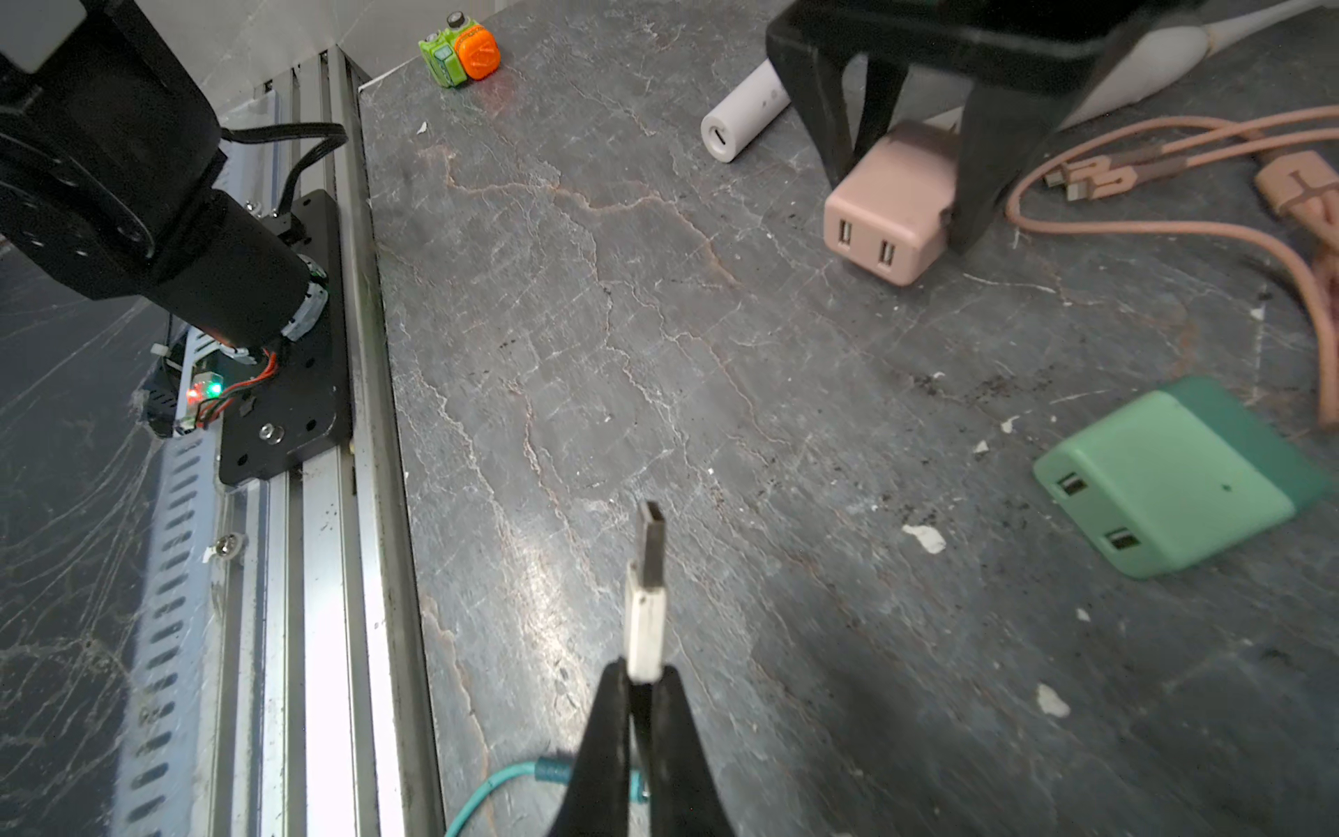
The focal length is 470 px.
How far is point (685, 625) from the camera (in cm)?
16.8
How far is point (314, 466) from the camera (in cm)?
24.0
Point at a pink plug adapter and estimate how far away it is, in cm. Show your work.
Position in the image: (886, 210)
Edge pixels: (852, 170), (946, 221)
Size in pixels = √((946 − 852)² + (221 − 170)²) = 107 px
Real size ≈ 3.8 cm
Distance = focal length × real size / size in pixels = 470 × 3.8 / 107 = 16.7 cm
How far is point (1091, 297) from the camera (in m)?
0.182
